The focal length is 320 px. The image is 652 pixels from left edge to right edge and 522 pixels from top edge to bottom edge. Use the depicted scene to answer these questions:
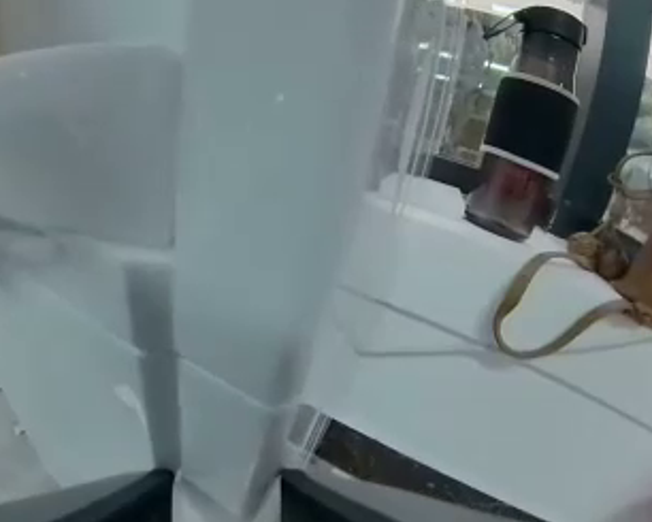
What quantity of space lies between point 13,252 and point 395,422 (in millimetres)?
432

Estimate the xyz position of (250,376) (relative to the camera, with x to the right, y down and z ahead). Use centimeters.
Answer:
(-1.5, 2.5, 6.4)

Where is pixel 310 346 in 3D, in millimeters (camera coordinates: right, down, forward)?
(-3, 17, 64)

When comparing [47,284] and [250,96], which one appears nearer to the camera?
[250,96]

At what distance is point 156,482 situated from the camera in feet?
0.248

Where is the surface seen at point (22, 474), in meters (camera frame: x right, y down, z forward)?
(-0.403, 0.296, 0.249)

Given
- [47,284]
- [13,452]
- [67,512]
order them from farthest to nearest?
[13,452], [47,284], [67,512]

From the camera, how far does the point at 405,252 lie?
13.30 inches

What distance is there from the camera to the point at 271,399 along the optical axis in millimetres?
65

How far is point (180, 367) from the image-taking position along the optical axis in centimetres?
7.0

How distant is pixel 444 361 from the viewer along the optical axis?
0.353m

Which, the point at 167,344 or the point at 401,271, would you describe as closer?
the point at 167,344

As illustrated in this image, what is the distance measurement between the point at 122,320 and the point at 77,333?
2.9 centimetres

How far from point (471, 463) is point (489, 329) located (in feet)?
0.625

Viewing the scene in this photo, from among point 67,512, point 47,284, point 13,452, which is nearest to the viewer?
point 67,512

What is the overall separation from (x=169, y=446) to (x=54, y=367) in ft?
0.208

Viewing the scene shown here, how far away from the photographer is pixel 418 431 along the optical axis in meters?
0.387

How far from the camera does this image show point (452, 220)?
34.1 cm

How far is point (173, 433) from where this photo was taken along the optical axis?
8.1 cm

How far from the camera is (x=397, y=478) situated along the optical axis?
0.417m

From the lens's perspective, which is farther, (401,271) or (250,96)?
(401,271)

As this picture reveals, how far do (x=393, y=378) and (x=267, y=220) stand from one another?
0.370 m
